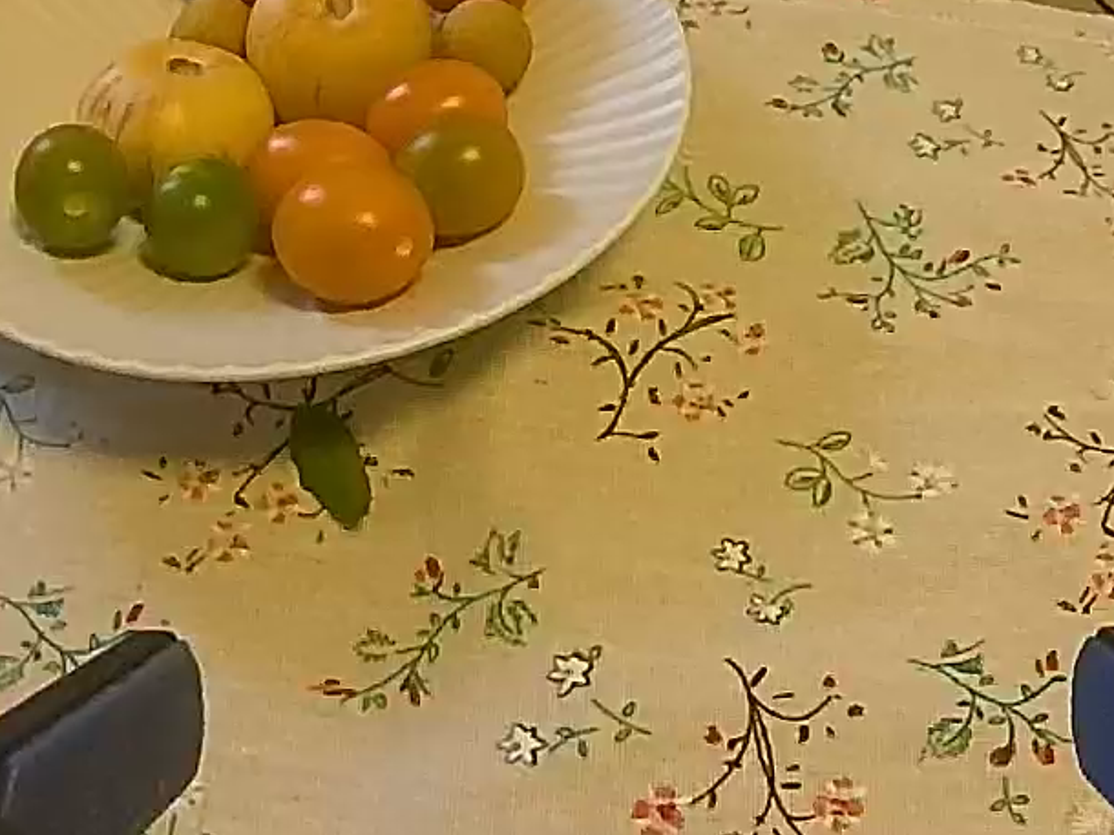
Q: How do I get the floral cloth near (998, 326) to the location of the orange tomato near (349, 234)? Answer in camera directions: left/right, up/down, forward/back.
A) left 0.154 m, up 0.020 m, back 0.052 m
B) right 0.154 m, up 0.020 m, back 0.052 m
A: A
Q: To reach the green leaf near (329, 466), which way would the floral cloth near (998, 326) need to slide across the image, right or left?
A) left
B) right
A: A
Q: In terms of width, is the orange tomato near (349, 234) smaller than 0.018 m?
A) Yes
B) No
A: B
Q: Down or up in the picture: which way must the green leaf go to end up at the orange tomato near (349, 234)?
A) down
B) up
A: B
